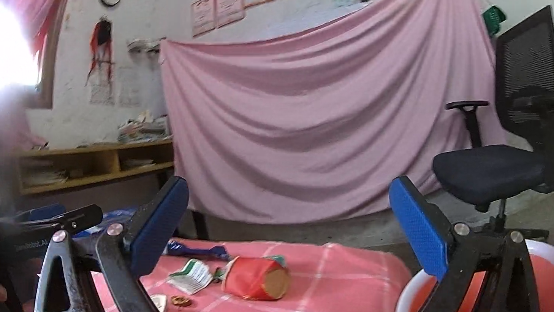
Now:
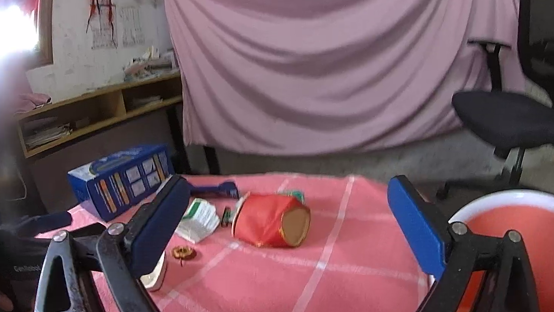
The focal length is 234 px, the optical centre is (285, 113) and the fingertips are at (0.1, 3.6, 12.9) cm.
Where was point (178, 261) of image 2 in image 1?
[176, 307]
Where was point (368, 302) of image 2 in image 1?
out of view
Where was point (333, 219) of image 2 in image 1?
[310, 278]
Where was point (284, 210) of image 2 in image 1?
[267, 270]
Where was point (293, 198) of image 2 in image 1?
[274, 261]
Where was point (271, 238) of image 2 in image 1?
[256, 292]
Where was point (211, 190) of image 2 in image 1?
[204, 252]
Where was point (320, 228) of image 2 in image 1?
[298, 286]
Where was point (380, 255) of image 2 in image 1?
[351, 305]
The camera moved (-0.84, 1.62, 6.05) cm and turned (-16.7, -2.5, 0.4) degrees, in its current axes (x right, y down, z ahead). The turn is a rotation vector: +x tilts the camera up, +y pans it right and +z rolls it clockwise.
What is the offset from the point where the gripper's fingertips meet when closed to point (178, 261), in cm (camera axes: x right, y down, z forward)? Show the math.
Same point in image 1: (176, 307)
Lens distortion: too large to triangulate
Depth ~ 19.8 cm
Right of the camera ~ -11.7 cm
Down from the camera ~ 16.2 cm
From the fingertips = (right, down, depth) - fingertips = (-11.7, 16.2, 19.8) - (0.1, 3.6, 12.9) = (-11.8, 12.6, 6.9) cm
Between the fingers? no
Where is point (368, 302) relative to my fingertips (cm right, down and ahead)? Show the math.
Same point in image 1: out of view, so can't triangulate
Depth ~ 13.5 cm
Right of the camera ~ 6.8 cm
Down from the camera ~ 15.5 cm
From the fingertips = (right, down, depth) - fingertips = (6.8, 15.5, 13.5) - (0.1, 3.6, 12.9) = (6.7, 11.9, 0.6) cm
Between the fingers? no
